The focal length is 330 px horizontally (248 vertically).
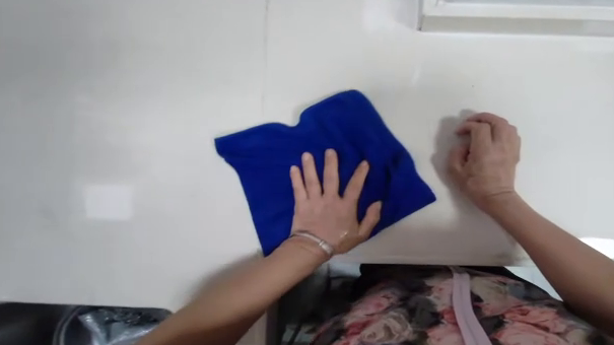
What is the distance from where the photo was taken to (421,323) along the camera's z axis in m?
0.27

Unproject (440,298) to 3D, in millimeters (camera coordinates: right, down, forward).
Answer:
(132, 166, 309)

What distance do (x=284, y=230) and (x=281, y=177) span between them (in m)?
0.09

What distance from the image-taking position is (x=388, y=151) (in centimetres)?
40.8

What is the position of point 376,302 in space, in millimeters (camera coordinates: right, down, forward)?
(75, 185, 349)

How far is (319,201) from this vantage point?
1.354 ft

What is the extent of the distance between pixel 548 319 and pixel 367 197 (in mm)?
242

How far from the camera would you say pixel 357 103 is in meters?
0.42

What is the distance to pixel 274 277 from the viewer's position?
37.0 centimetres

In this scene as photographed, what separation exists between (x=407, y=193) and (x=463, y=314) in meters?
0.19

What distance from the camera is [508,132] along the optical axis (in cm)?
35.0

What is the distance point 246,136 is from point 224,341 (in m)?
0.29

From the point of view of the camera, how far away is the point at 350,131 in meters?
0.42

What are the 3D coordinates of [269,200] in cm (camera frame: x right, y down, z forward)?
(-4.4, 4.7, 43.0)

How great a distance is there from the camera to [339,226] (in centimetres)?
39.8

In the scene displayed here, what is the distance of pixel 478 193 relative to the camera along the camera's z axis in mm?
356
